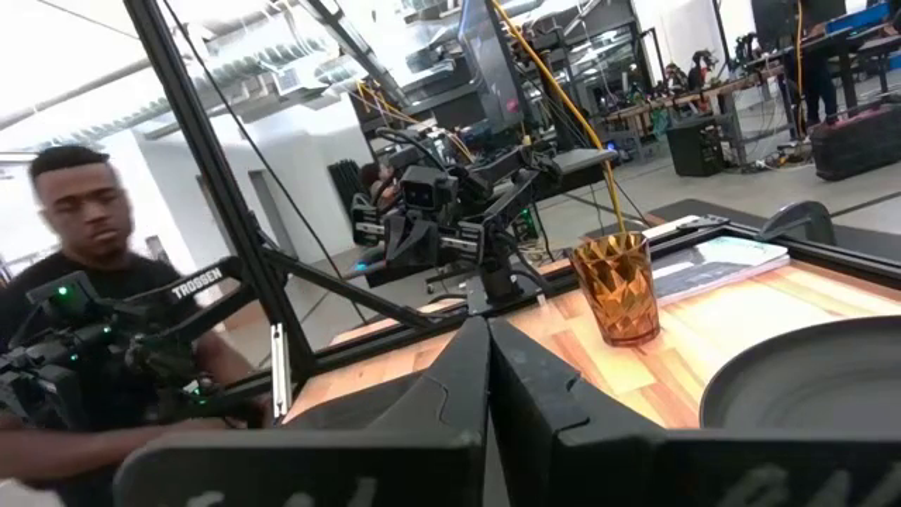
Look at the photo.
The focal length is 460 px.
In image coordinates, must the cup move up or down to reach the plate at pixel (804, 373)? down
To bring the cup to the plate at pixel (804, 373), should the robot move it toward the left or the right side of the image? right
